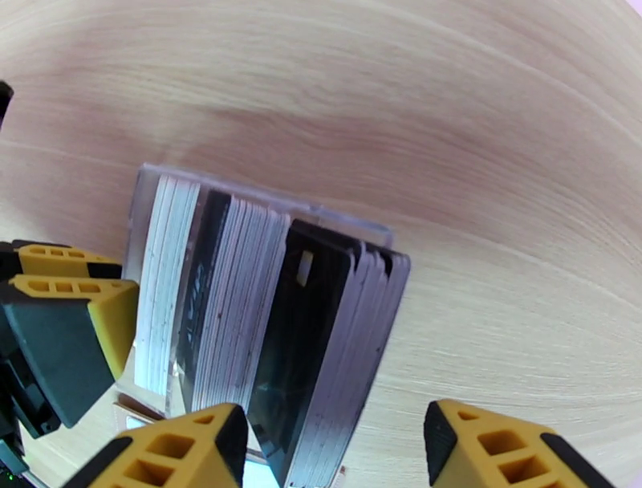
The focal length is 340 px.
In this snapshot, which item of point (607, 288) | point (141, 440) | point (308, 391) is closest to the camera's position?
point (141, 440)

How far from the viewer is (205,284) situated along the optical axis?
10.2 centimetres

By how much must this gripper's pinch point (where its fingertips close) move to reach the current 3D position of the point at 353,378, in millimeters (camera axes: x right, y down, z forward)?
(4, -13, 0)

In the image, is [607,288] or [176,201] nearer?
[176,201]

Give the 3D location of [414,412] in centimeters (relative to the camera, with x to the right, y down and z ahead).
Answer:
(4.8, 9.4, 17.7)

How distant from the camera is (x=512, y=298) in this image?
17.1cm

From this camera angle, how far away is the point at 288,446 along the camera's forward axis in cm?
9.4

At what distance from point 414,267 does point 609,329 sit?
6.82 inches

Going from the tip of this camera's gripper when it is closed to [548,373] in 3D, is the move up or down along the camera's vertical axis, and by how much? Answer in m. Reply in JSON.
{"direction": "down", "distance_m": 0.033}

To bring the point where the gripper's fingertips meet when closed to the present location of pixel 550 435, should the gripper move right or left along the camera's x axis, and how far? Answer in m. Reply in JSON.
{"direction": "right", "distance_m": 0.051}

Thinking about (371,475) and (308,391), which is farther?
(371,475)

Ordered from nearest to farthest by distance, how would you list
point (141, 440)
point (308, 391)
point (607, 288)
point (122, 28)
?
point (141, 440), point (308, 391), point (122, 28), point (607, 288)

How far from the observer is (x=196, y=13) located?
148 millimetres

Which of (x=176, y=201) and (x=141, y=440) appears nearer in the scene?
(x=141, y=440)

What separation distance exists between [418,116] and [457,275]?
85 millimetres

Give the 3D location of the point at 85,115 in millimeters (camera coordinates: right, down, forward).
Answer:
(-155, -85, 152)

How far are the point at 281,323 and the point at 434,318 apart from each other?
0.323ft

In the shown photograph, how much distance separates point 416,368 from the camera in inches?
6.84

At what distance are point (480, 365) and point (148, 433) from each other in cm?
17.4

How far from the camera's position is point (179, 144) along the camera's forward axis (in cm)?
15.8

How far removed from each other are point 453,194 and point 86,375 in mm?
186

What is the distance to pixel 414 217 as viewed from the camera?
16.5 centimetres

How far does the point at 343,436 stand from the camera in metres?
0.09

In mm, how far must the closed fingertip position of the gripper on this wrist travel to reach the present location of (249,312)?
42

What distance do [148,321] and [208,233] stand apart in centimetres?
4.2

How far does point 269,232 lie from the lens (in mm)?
99

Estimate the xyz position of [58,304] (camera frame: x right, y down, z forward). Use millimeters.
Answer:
(-91, 18, 81)
